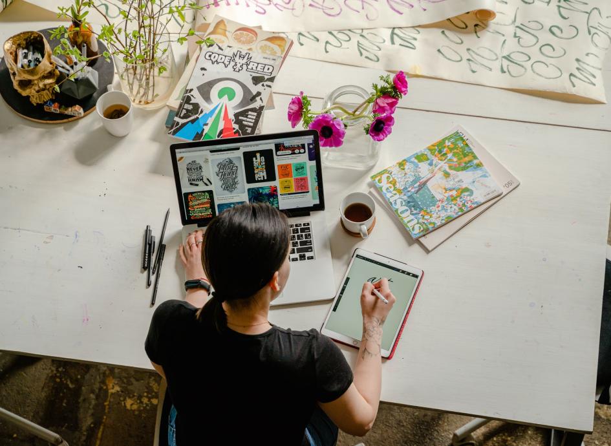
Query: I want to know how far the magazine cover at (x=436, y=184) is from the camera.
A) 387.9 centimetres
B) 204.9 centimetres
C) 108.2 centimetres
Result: B
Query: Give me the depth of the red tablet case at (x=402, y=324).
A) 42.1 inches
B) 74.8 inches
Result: B
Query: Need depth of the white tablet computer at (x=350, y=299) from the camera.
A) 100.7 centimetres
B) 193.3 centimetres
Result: B
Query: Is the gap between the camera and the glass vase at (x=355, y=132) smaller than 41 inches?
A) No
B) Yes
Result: A
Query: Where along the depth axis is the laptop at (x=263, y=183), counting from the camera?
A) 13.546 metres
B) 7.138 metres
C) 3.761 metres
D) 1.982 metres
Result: D
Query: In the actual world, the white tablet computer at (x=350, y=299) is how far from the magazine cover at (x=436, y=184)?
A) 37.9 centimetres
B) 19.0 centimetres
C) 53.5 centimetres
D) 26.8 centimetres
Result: A
